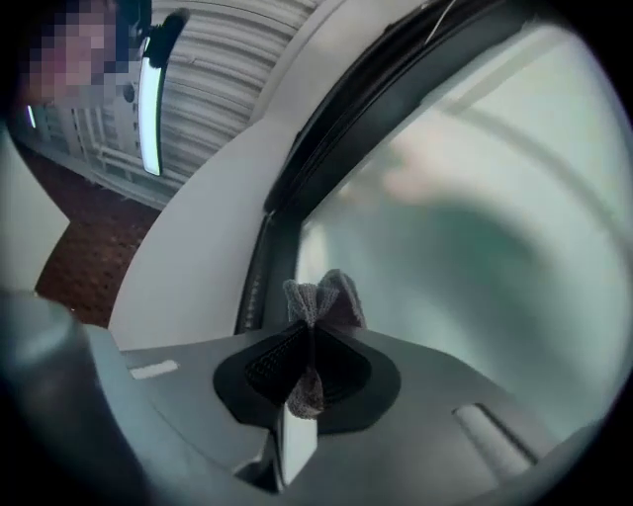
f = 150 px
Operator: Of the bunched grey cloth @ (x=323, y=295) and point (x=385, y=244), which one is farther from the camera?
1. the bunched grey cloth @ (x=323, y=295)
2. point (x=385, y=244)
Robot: 2
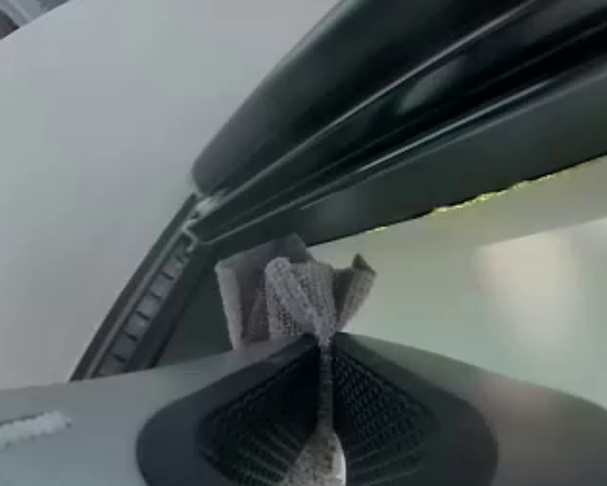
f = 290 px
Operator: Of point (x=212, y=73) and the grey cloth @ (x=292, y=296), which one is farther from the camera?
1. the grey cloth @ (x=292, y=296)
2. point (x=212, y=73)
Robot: 2
